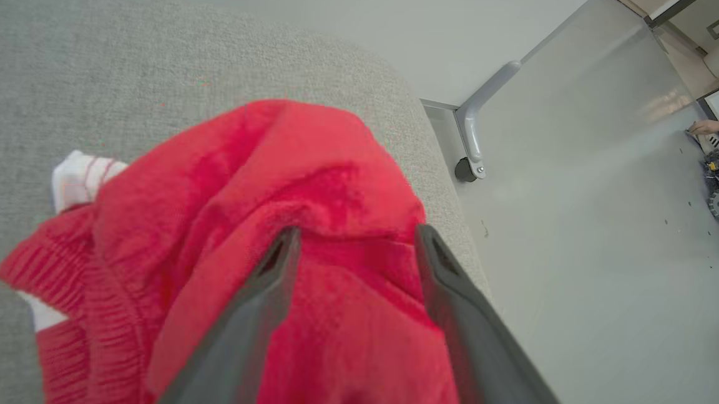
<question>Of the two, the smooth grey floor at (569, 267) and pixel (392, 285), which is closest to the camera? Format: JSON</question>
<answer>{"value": "pixel (392, 285)"}</answer>
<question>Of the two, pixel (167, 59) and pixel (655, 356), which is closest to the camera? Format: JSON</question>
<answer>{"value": "pixel (167, 59)"}</answer>
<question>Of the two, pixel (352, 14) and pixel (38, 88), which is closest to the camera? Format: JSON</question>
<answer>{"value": "pixel (38, 88)"}</answer>
